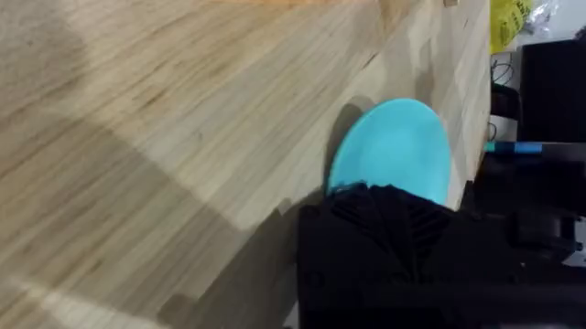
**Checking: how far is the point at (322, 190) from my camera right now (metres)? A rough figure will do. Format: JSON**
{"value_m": 0.18}

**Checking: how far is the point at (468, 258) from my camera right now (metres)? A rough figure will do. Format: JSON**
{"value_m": 0.14}

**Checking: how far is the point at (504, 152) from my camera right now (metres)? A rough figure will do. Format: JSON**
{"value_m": 2.31}

